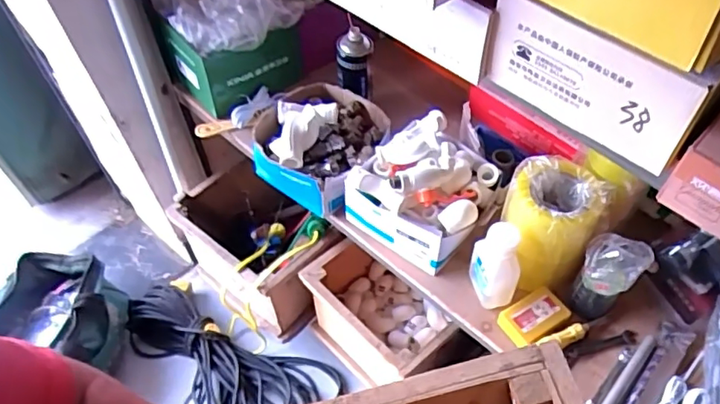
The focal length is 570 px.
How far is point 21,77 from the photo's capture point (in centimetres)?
151.9

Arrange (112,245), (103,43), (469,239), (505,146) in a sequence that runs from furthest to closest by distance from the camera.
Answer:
(112,245) > (103,43) > (505,146) > (469,239)

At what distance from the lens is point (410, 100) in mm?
1174

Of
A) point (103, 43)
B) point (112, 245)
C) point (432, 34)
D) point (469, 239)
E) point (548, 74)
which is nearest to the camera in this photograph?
point (548, 74)

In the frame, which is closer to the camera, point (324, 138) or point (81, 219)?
point (324, 138)

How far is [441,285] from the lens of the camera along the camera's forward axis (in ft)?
3.01

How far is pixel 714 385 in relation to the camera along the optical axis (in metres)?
0.76

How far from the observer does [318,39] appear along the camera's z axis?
110.8cm

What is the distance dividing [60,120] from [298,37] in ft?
2.94

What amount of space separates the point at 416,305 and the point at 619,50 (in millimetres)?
973

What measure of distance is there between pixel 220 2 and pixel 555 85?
79.7 cm

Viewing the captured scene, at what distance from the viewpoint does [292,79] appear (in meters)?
1.22

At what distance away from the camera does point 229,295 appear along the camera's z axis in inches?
56.19

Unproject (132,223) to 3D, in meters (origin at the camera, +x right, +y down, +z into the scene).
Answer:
(-0.659, 0.072, 1.803)

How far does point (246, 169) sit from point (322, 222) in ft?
0.87

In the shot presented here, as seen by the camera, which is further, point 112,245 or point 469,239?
point 112,245

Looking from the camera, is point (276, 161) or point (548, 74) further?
point (276, 161)

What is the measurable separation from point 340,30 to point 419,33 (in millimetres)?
581

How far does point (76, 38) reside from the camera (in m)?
1.12

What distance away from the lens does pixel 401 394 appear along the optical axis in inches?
14.66

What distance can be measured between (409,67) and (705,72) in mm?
891

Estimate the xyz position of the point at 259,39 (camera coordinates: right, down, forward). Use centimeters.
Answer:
(-17.6, -29.5, 112.0)

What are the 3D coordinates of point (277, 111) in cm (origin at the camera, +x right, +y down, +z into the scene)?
(-13.6, -15.3, 104.2)
